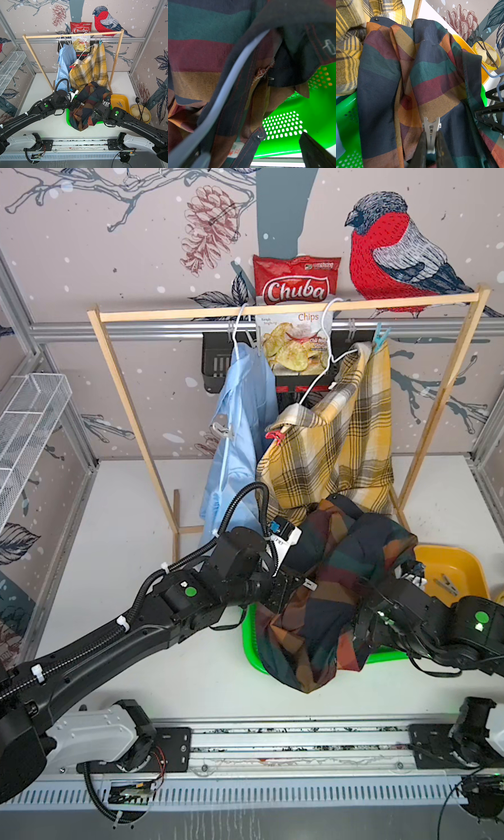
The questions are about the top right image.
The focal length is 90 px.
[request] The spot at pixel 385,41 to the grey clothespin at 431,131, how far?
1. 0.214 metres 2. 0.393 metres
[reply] 1.
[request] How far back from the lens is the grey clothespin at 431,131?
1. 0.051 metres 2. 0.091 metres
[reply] 2.
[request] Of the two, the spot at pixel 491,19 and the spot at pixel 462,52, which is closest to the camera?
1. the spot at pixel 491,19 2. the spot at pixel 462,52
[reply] 2.
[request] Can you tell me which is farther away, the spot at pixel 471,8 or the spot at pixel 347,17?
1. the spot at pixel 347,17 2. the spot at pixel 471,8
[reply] 2.
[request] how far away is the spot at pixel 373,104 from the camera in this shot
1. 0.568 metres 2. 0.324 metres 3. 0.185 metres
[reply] 3.
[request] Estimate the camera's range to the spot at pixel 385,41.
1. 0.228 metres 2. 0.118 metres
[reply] 1.
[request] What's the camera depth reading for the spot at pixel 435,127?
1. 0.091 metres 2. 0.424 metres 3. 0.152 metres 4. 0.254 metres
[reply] 1.
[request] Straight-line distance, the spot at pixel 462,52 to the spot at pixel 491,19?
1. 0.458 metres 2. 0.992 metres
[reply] 1.
